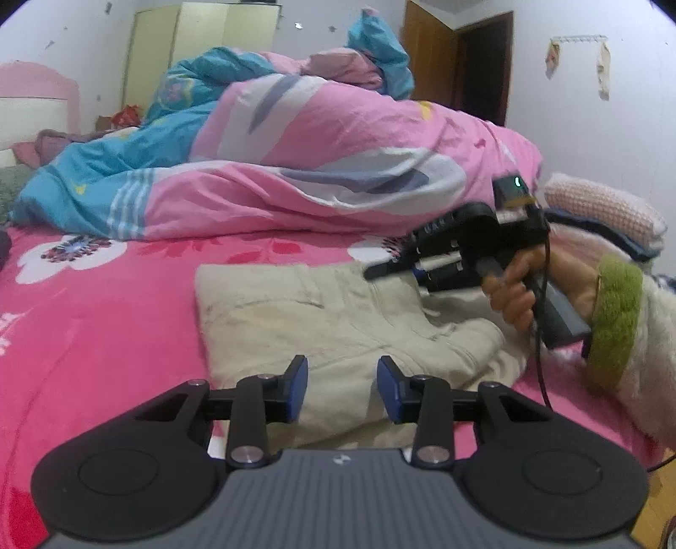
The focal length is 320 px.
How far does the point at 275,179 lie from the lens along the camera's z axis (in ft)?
1.63

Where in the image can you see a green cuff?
(613,325)

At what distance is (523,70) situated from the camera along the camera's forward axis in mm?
1548

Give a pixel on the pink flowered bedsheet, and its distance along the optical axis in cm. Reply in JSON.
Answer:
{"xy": [106, 304], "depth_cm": 28.5}

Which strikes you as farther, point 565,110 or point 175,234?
point 565,110

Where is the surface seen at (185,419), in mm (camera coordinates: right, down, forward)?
(-41, 34, 71)

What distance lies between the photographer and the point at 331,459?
61mm

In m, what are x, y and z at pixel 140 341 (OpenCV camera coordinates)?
(-0.180, 0.046, 0.241)

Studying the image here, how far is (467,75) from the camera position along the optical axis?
84.11 inches

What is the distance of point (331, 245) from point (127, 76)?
2.23m

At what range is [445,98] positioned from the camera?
234.3 centimetres

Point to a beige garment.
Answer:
[296, 313]

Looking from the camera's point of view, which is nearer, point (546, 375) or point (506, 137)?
point (546, 375)

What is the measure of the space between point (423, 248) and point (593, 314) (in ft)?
0.56

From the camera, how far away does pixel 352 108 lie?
1.572ft

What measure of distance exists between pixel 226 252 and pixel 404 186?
1.032 ft

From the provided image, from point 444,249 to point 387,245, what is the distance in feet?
0.94

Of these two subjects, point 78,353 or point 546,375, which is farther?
point 546,375

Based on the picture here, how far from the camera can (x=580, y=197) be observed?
52.9 centimetres

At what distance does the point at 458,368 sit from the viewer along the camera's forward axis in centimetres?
18.8
